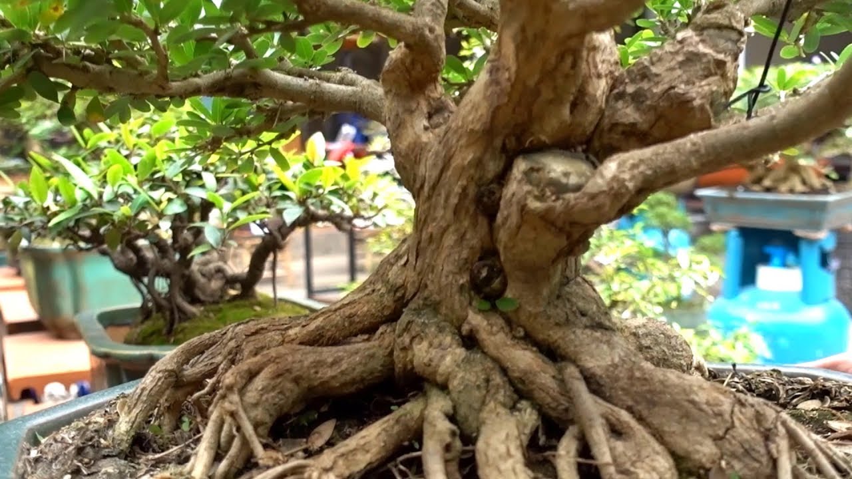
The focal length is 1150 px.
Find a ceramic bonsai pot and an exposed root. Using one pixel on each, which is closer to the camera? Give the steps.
Ceramic bonsai pot: pixel (122, 354), depth ≈ 102.0 cm
Exposed root: pixel (263, 338), depth ≈ 76.2 cm
Comparison: 76.2 < 102.0
Closer: exposed root
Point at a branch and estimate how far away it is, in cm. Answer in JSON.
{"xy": [227, 86], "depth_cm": 75.1}
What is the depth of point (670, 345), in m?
0.775
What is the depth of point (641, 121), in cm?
69.2
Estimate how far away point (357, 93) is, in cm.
79.9
